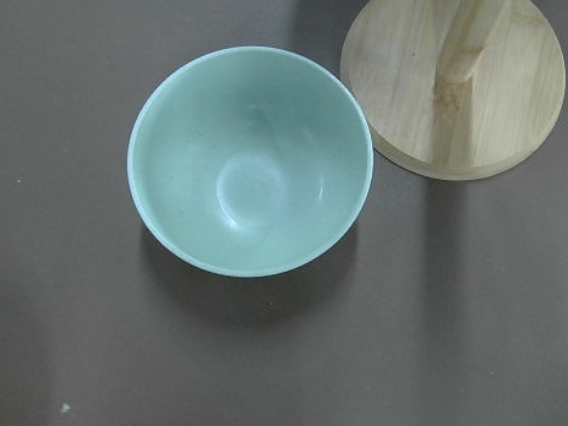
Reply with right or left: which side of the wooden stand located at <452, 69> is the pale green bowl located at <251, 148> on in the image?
left
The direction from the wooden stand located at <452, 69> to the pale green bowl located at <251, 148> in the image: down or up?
down
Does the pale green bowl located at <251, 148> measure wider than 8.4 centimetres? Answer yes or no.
Yes
